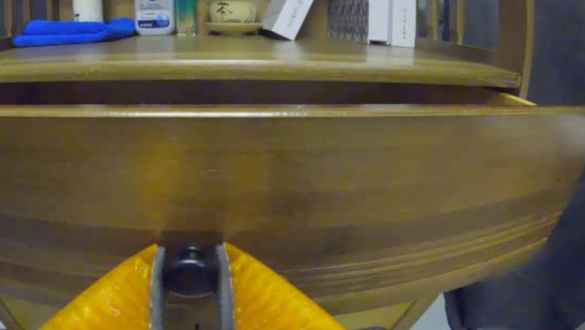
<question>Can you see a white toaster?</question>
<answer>no</answer>
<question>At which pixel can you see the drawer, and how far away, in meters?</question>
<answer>208,174, 0.13 meters</answer>
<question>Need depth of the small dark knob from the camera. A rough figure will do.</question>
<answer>I'd say 0.12 meters.</answer>
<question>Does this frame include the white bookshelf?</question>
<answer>no</answer>
